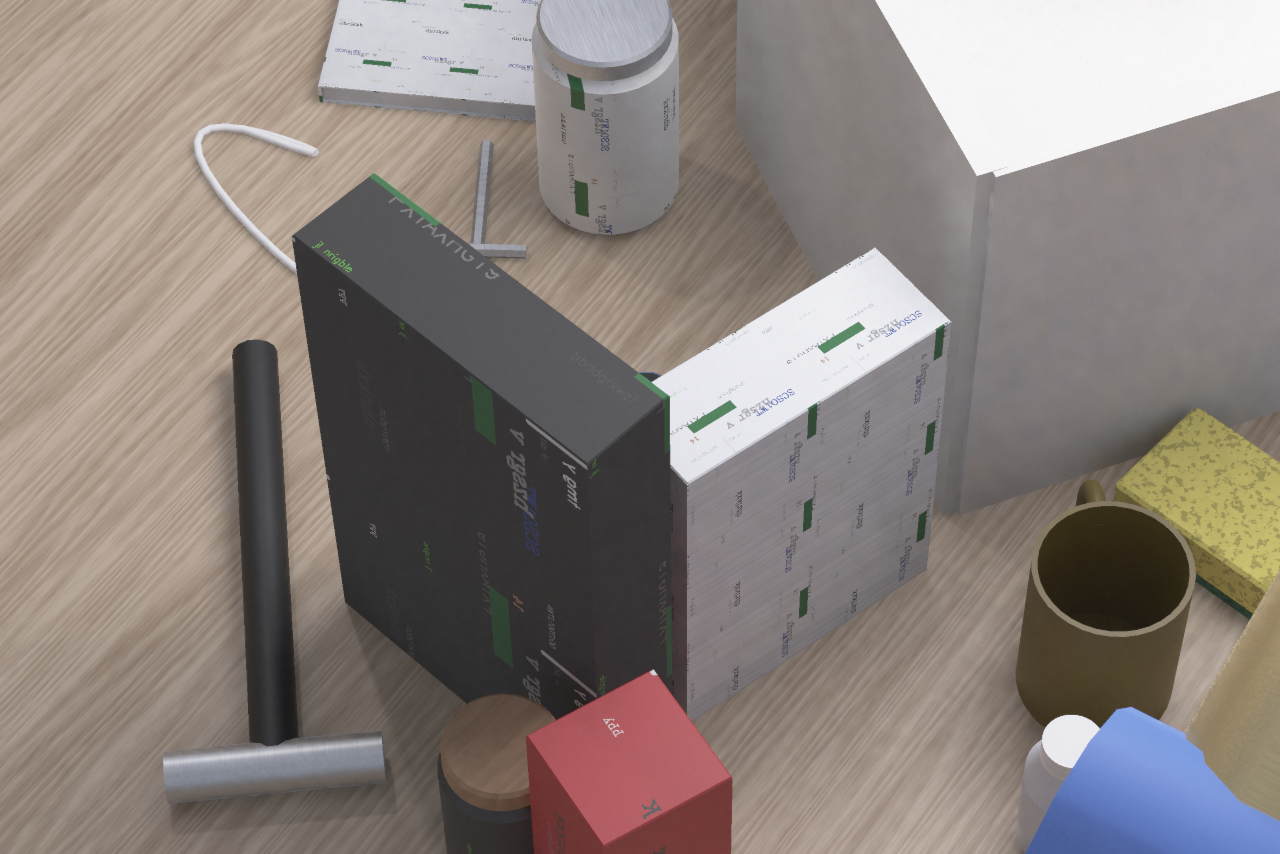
Q: Depth estimate for the box @ (483, 463), please. In cm, please. Round it.
A: 157 cm
Q: Could you estimate how far the hex key @ (483, 211) is from the camera (cm)? Round it.
A: 196 cm
Q: how far away is the point at (613, 298) from the camera in this shot
In cm, please. Round it.
A: 193 cm
